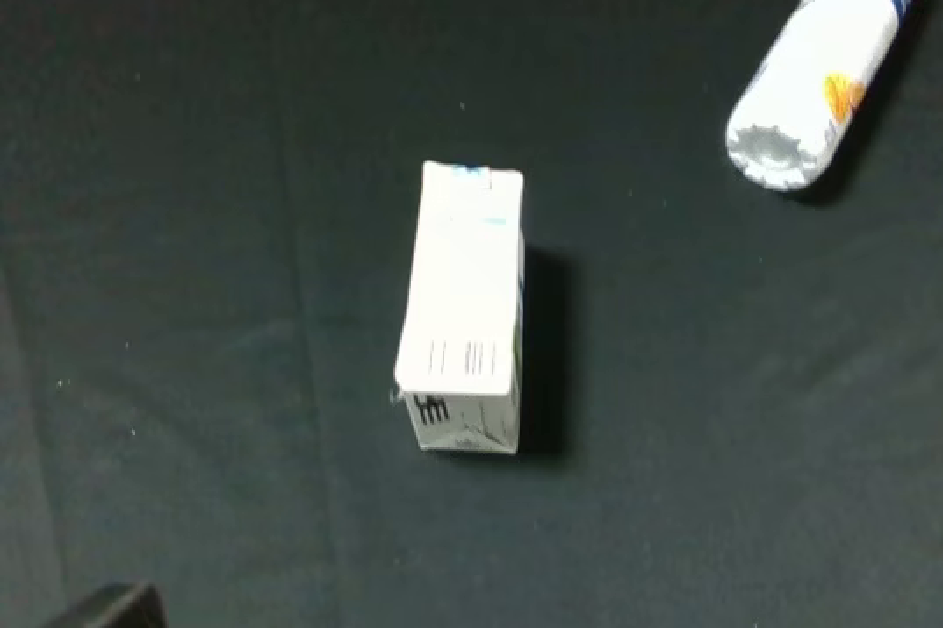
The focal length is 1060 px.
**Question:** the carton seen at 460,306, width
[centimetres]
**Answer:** 4.3 cm

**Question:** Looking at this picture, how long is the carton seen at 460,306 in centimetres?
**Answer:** 11.7 cm

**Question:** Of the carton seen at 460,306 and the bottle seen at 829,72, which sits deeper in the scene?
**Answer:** the bottle

